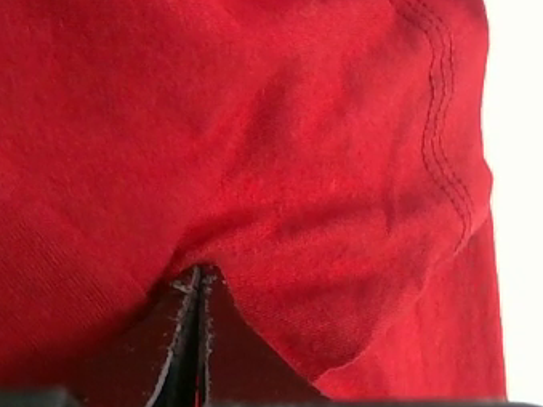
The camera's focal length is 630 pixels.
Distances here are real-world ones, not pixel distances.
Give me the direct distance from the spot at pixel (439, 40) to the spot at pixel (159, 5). 106 mm.
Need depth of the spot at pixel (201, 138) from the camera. 136 mm.
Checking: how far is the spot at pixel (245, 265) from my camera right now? 151 mm.
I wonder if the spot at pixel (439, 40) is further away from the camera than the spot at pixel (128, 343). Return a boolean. True
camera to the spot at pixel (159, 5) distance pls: 123 mm.
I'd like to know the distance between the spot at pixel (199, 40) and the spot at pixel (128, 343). 65 mm.
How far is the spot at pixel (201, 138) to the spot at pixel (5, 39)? 45 mm.
